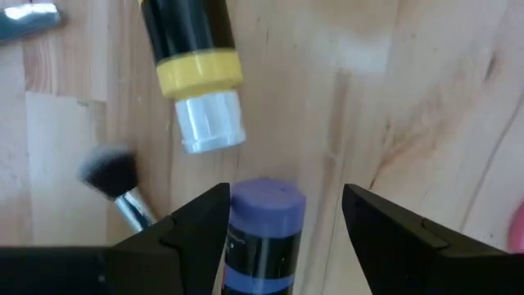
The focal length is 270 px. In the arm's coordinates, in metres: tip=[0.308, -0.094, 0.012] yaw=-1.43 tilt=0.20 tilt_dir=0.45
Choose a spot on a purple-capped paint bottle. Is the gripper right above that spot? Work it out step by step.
Purple-capped paint bottle: pixel (262, 225)
Spot straight below the gripper: (286, 181)
Error right in the image ≈ -0.010 m
Error up in the image ≈ -0.008 m
Image right, in the arm's axes = (cos(yaw), sin(yaw)) = (cos(-1.43), sin(-1.43)) = (0.140, -0.990)
Image up, in the arm's axes = (-sin(yaw), cos(yaw)) = (0.990, 0.140)
Move = error right × image right + error up × image up = -0.010 × (0.140, -0.990) + (-0.008) × (0.990, 0.140) = (-0.009, 0.009) m
Goal = tip + move = (0.308, -0.094) + (-0.009, 0.009) = (0.299, -0.085) m
Length of the move = √((-0.009)² + 0.009²) = 0.013 m
Lined up (within 0.02 m)? 0.013 < 0.02, so yes
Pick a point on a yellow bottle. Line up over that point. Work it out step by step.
Yellow bottle: pixel (192, 66)
Spot straight below the gripper: (286, 181)
Error right in the image ≈ -0.035 m
Error up in the image ≈ 0.049 m
Image right, in the arm's axes = (cos(yaw), sin(yaw)) = (cos(-1.43), sin(-1.43)) = (0.140, -0.990)
Image up, in the arm's axes = (-sin(yaw), cos(yaw)) = (0.990, 0.140)
Move = error right × image right + error up × image up = -0.035 × (0.140, -0.990) + 0.049 × (0.990, 0.140) = (0.044, 0.042) m
Goal = tip + move = (0.308, -0.094) + (0.044, 0.042) = (0.352, -0.052) m
Length of the move = √(0.044² + 0.042²) = 0.061 m
Lined up before the move (within 0.02 m)? 0.061 ≥ 0.02, so no
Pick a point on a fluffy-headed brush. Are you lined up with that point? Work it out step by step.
Fluffy-headed brush: pixel (110, 177)
Spot straight below the gripper: (286, 181)
Error right in the image ≈ -0.088 m
Error up in the image ≈ 0.000 m
Image right, in the arm's axes = (cos(yaw), sin(yaw)) = (cos(-1.43), sin(-1.43)) = (0.140, -0.990)
Image up, in the arm's axes = (-sin(yaw), cos(yaw)) = (0.990, 0.140)
Move = error right × image right + error up × image up = -0.088 × (0.140, -0.990) + 0.000 × (0.990, 0.140) = (-0.012, 0.087) m
Goal = tip + move = (0.308, -0.094) + (-0.012, 0.087) = (0.296, -0.007) m
Length of the move = √((-0.012)² + 0.087²) = 0.088 m
Lined up (within 0.02 m)? 0.088 ≥ 0.02, so no
